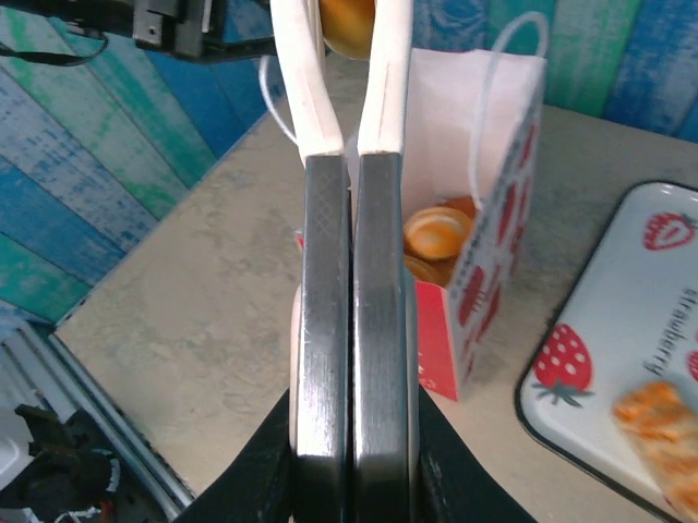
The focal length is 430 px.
Please report the distance between the lens and the strawberry-printed tray at 611,295. Answer in cm. No need to be exact. Format: JSON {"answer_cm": 47}
Depth-wise, which is further back, the point at 640,329 or the point at 272,248? Format: JSON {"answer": "point at 272,248"}
which is deeper the point at 68,100 or the point at 241,445
Format: JSON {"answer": "point at 68,100"}
I'm trying to figure out how much farther back the point at 237,49 is than the point at 310,343. Any idea in cm? No need to be exact. Format: JSON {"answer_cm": 18}
How long would a straight line from the point at 640,329 to the strawberry-printed tray at 611,295 be in cm? No need to be exact. Format: JSON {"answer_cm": 4}
I'm wondering how far the point at 237,49 is from the point at 68,100. Answer in cm. No need to be exact. Format: JSON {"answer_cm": 48}
Based on this photo, what's the distance between the point at 276,361 and the point at 310,343 in cm? No need to be exact. Format: JSON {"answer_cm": 49}
Estimate depth: the point at 276,361. Answer in cm. No need to be exact. Format: JSON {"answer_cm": 54}
